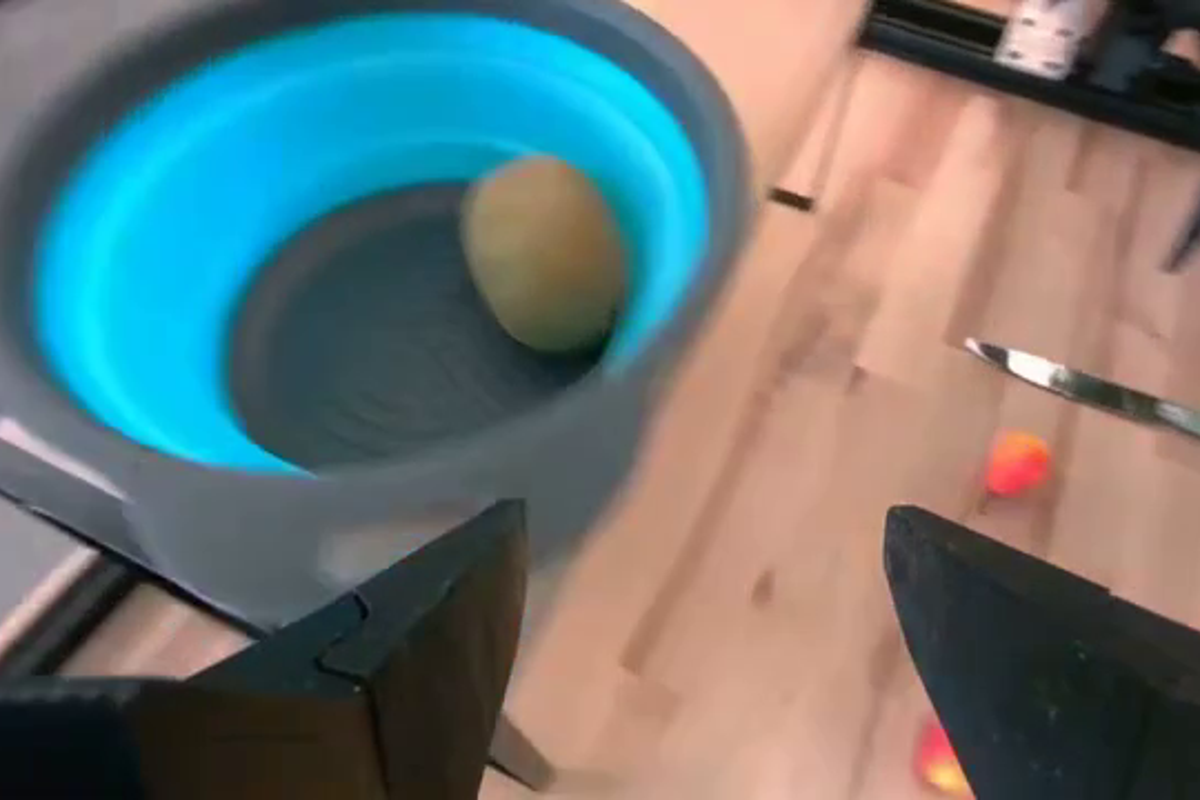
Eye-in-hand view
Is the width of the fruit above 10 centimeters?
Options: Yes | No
No
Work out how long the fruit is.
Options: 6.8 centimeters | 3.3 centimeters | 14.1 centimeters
6.8 centimeters
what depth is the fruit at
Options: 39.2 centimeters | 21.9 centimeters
21.9 centimeters
